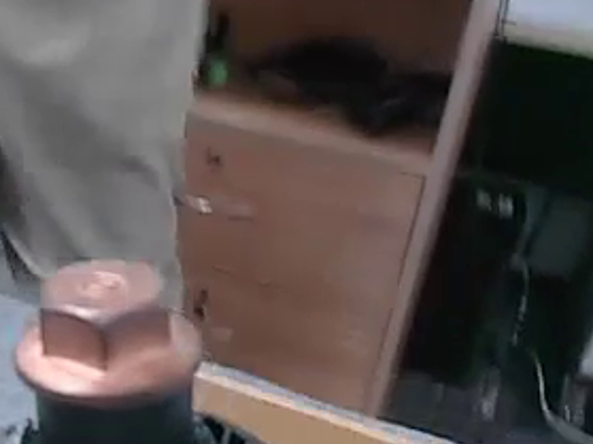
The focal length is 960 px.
Query: Straight-line distance, pixel column 292, row 251 to pixel column 500, row 115? (Unit: centimetres)
Result: 53
Query: 160cm: is pixel column 381, row 238 farther than that from the camera? True or false?
Result: false
Query: What distance separates pixel column 260, row 171 from pixel column 245, row 319? (Unit: centimetres)
Result: 20
Query: From the camera, how far is pixel column 292, row 251? (Unit: centimetres)
Result: 114
Query: Tell me the distance from the camera to pixel column 400, row 160. (Unit: centimetres)
Result: 107
Query: Estimate the true distance between pixel column 268, row 353 and pixel column 381, row 238. (Unit: centimetres)
Result: 21
Query: I'd like to know which is nearer the camera: pixel column 268, row 353 or pixel column 500, row 115.
Result: pixel column 268, row 353
Query: For this image, determine the depth of pixel column 245, row 319. (Unit: centimetres)
Result: 119
